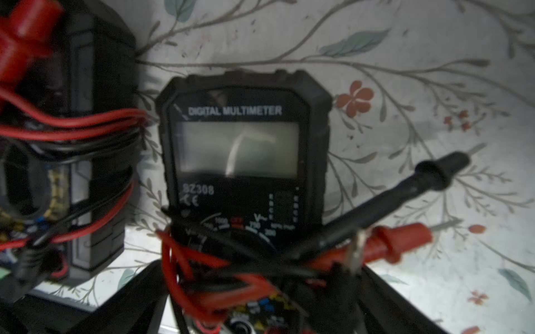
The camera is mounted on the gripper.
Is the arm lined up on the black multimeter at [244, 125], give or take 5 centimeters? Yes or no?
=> No.
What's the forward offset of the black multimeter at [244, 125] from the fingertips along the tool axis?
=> 0.6 centimeters.
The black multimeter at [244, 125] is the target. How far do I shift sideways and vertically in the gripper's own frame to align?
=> 0.6 centimeters to the left / 6.8 centimeters up.
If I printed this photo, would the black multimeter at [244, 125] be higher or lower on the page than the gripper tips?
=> Higher.
